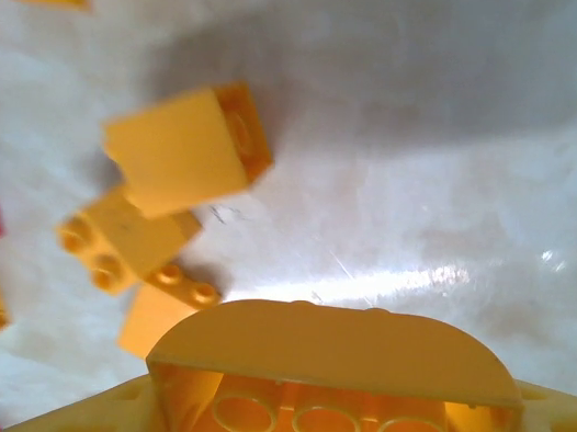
Looking at this picture, how long is the yellow brick at (191, 150)? (in centimetres)

4.8 cm

